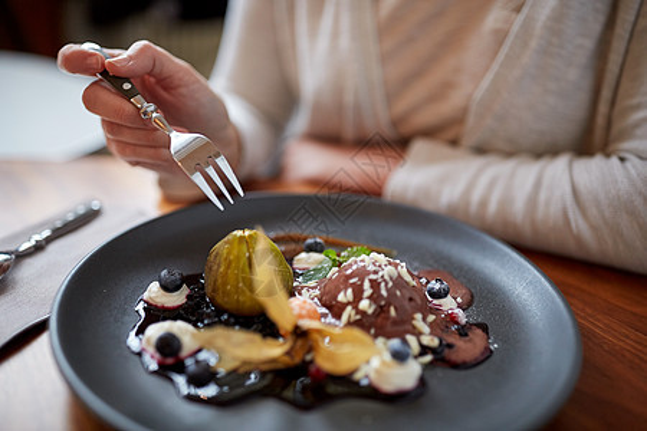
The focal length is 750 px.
Prompt: Give me a length estimate for the chocolate ice cream scoop located at (377, 296). Give it in centimeters.
Response: It comes to about 6.2 cm.

Prompt: What distance is the roasted fig located at (245, 270) from the camera at? Give it in centimeters.
Response: The camera is 42.8 cm from the roasted fig located at (245, 270).

Prompt: Estimate the roasted fig located at (245, 270)'s real width, not how big it looks in the image. Give it in centimeters.
Response: I'd put it at 4.9 cm.

